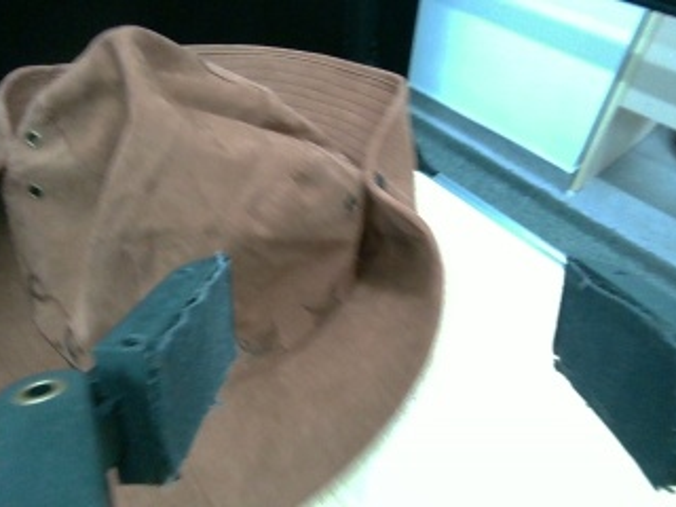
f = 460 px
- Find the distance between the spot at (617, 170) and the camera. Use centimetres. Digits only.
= 163.0
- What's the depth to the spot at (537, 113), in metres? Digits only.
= 1.513
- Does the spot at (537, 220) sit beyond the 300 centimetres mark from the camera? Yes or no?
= no
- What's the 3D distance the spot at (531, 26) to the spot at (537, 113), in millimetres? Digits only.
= 276
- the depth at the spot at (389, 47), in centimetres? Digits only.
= 146.9
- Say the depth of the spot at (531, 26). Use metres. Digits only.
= 1.369
